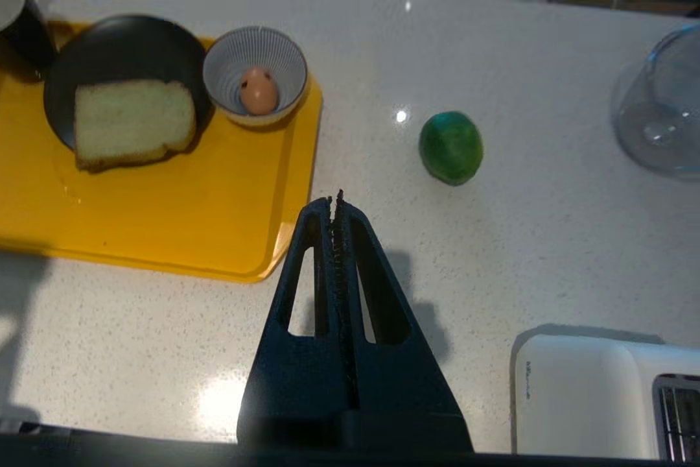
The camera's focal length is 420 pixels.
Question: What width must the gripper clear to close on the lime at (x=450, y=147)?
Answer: Roughly 67 millimeters

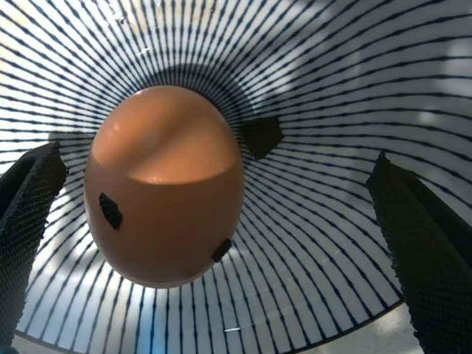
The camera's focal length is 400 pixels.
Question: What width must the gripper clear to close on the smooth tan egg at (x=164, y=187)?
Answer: Roughly 41 millimeters

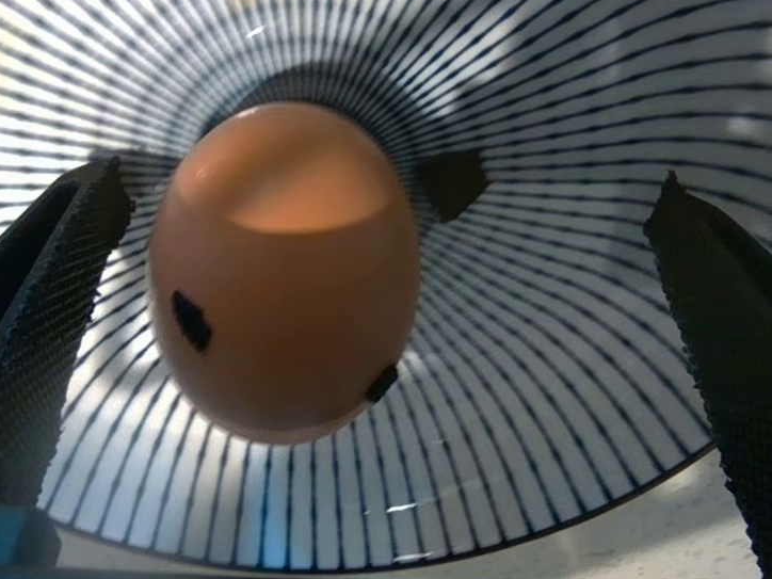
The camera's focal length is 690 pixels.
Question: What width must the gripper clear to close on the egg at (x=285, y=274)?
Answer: Roughly 41 millimeters

